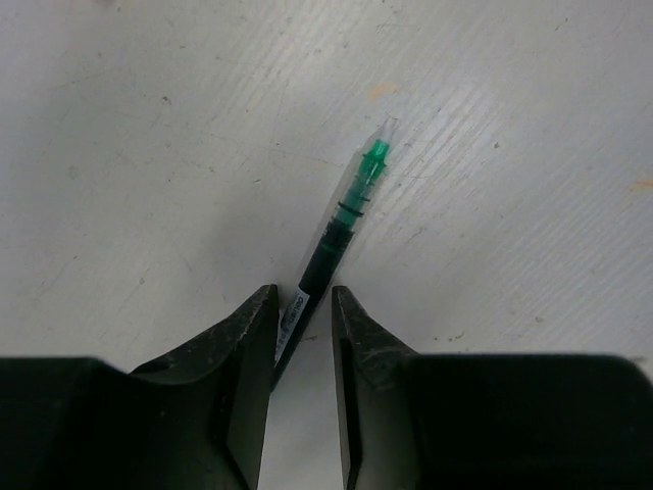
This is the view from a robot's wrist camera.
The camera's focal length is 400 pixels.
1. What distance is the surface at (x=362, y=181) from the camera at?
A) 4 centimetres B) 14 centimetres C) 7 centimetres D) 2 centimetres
B) 14 centimetres
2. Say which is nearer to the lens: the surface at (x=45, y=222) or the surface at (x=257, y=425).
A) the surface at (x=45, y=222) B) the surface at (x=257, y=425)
B) the surface at (x=257, y=425)
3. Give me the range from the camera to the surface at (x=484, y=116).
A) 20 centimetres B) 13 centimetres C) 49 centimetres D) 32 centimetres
B) 13 centimetres
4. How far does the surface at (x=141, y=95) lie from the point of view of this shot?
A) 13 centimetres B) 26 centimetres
A) 13 centimetres
